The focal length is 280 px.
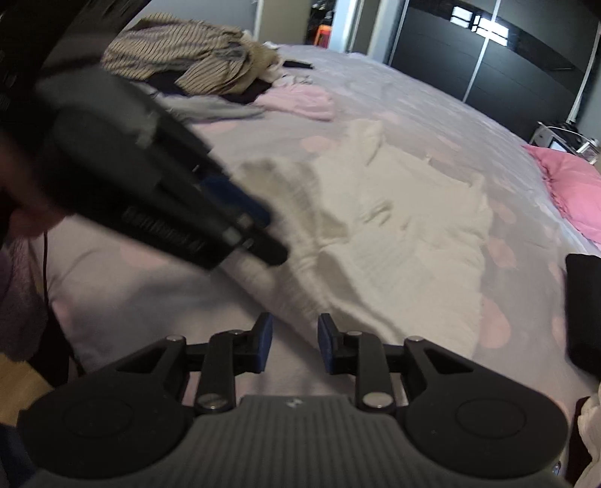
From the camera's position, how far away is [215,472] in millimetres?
36

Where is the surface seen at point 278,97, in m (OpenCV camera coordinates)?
(-0.035, -0.314, 0.508)

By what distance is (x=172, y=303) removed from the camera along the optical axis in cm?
22.3

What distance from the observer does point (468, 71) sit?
1647 mm

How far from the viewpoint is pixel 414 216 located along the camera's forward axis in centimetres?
34.0

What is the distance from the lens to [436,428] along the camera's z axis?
4.5cm

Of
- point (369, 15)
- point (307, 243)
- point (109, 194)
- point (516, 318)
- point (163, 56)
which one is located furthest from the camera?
point (369, 15)

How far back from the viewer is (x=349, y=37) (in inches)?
115.13

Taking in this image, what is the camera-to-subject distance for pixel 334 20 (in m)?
2.827

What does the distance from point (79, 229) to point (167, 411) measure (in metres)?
0.311

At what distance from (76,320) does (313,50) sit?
165.9 cm

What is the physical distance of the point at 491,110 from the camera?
5.608ft

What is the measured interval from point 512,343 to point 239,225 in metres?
0.322

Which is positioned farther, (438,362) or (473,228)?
(473,228)

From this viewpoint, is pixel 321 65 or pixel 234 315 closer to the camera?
pixel 234 315

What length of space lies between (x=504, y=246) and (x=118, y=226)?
0.477 meters

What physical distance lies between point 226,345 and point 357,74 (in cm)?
117.3

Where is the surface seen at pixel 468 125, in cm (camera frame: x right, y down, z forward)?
(65.2, -48.0, 83.4)

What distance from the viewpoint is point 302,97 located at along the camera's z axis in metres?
0.514

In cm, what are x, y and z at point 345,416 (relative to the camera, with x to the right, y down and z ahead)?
(1.1, 3.5, 5.2)

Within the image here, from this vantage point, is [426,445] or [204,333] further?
[204,333]

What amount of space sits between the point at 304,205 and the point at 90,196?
0.469 feet

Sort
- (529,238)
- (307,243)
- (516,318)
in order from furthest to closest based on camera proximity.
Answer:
(529,238) > (516,318) > (307,243)
